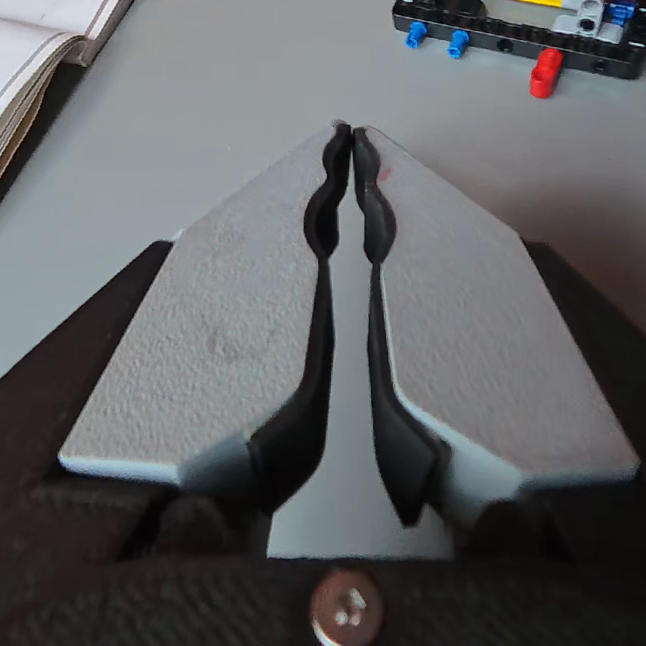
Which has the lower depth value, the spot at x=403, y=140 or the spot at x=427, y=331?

spot at x=427, y=331

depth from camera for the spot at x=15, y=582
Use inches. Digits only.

2.5

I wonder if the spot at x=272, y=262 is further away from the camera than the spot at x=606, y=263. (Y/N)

N

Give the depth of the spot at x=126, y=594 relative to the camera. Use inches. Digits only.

2.3

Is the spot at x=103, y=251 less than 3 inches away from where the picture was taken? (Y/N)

N

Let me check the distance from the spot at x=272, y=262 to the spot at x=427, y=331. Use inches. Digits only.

1.0

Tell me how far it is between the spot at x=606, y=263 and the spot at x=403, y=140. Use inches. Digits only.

2.9

